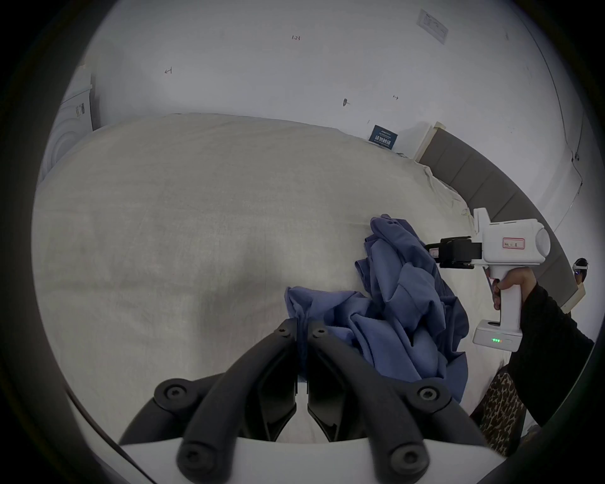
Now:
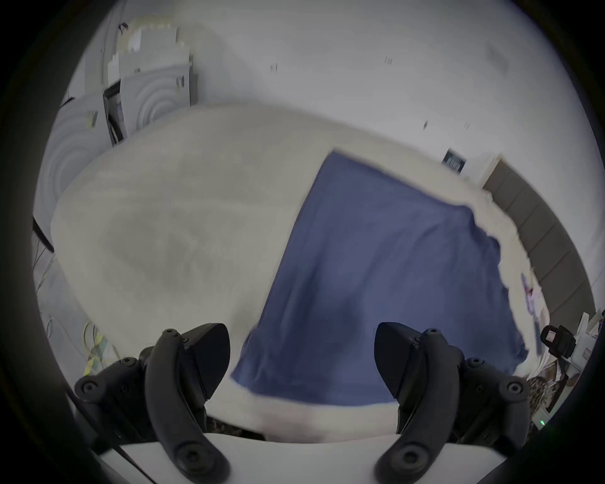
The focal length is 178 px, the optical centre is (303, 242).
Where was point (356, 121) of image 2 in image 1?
[262, 112]
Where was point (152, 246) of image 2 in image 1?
out of view
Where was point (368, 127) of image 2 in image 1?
[277, 115]
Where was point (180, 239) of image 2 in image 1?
out of view
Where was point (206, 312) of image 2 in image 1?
out of view
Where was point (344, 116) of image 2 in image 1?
[248, 108]
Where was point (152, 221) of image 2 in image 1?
out of view
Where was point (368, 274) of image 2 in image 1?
hidden
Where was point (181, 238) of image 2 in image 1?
out of view
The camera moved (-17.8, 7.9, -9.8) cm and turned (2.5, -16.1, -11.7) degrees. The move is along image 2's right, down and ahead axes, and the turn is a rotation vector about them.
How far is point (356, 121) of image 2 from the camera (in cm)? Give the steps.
Match in image 1: (262, 112)
Lens distortion: too large to triangulate
Estimated depth ≈ 89.6 cm
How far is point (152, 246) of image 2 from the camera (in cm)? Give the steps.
Match in image 1: out of view, so can't triangulate
Estimated depth ≈ 19.9 cm
